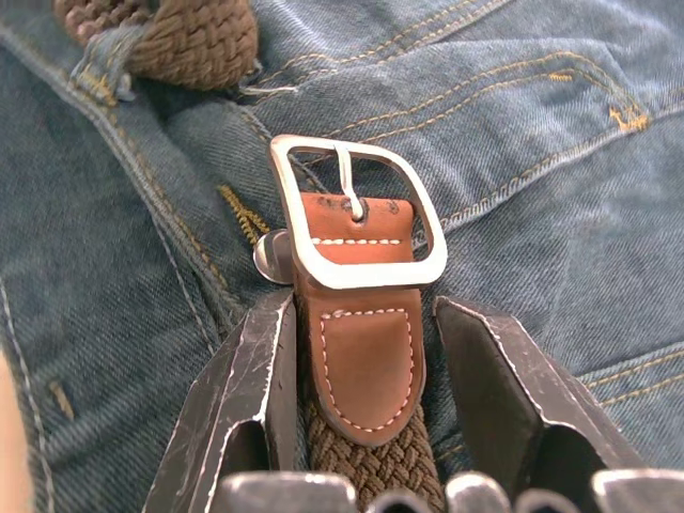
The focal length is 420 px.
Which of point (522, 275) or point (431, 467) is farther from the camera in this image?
point (522, 275)

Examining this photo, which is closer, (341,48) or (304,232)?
(304,232)

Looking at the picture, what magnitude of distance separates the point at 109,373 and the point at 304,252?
0.172ft

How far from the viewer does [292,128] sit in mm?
124

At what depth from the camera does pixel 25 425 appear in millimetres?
90

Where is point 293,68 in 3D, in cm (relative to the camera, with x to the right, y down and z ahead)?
(-1.6, -6.1, 13.6)

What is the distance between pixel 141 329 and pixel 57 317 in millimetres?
20

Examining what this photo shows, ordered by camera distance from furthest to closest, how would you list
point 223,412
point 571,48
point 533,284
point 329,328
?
point 571,48 > point 533,284 > point 329,328 > point 223,412

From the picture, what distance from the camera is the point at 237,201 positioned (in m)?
0.114

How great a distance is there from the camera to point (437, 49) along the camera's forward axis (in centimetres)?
14.9

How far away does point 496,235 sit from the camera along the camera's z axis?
0.128 metres

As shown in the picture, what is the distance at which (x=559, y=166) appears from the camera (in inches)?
5.45

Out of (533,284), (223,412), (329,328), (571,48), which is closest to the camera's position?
(223,412)

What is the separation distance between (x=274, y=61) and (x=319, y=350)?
99mm

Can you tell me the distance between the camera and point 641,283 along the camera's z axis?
0.450ft

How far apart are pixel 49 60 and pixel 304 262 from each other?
0.103m

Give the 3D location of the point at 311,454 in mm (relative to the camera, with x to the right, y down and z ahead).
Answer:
(-6, 42, 89)

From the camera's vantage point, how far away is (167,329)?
0.102 m

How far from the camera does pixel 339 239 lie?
10.6 centimetres

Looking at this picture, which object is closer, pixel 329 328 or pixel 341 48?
pixel 329 328

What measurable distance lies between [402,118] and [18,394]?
0.409ft

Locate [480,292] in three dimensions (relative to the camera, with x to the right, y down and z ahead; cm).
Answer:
(4.0, 1.0, 12.0)

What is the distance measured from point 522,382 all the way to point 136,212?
0.103 metres
